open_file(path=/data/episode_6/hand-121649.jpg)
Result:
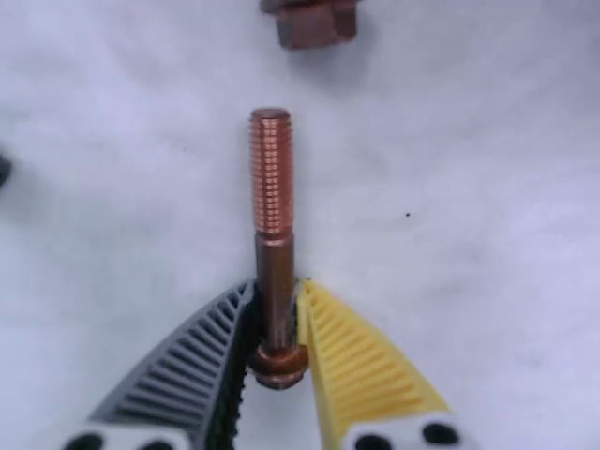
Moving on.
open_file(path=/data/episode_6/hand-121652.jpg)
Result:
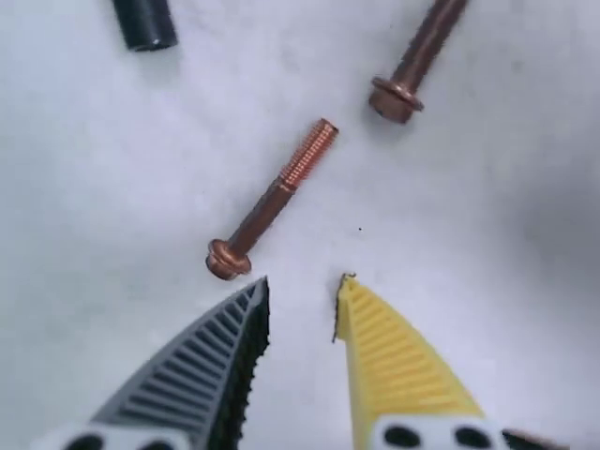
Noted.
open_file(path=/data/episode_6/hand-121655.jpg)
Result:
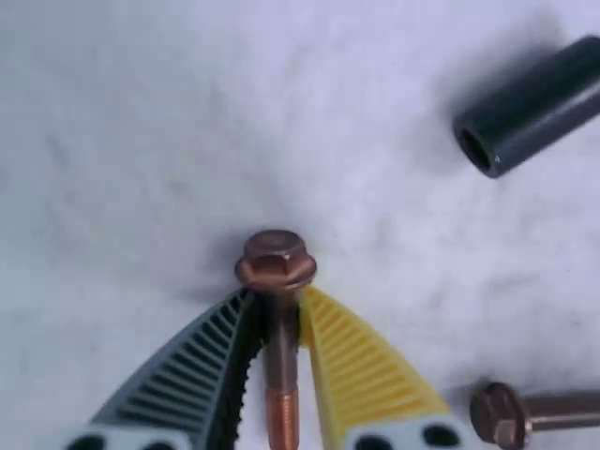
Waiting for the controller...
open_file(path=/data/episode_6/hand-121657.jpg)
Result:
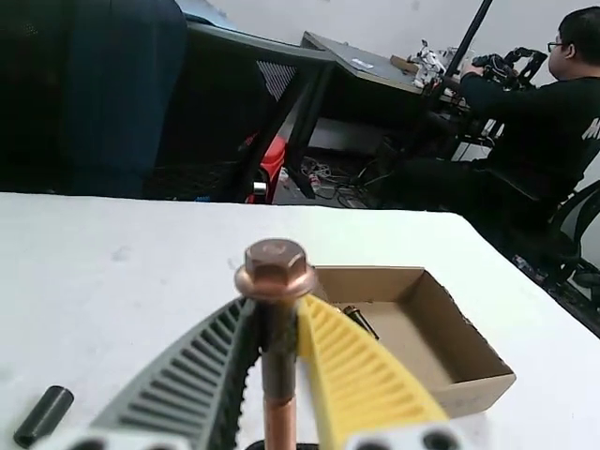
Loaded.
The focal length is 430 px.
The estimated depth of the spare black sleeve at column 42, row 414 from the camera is 0.245 meters.
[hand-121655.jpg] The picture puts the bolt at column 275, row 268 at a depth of 0.109 meters.
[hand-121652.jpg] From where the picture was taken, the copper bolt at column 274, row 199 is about 0.150 meters away.
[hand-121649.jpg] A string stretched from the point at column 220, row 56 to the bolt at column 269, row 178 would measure 0.028 meters.
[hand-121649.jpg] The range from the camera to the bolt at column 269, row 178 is 0.100 meters.
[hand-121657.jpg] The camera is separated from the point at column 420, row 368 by 0.399 meters.
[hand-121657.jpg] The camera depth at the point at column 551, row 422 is 0.404 meters.
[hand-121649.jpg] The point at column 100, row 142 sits 0.098 meters from the camera.
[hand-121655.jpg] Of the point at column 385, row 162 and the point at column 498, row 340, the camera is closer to the point at column 385, row 162.
